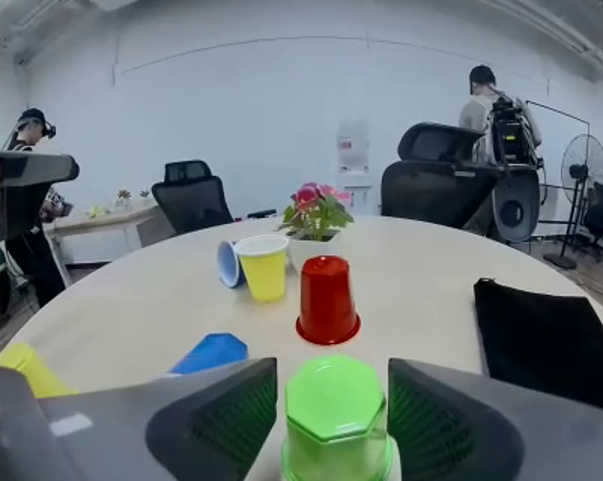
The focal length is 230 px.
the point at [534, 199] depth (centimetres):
94
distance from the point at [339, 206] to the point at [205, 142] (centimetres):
212
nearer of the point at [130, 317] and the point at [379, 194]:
point at [130, 317]
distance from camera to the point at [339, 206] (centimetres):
34
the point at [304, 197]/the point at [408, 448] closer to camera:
point at [408, 448]
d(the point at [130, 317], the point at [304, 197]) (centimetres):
31
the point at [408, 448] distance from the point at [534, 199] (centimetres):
165
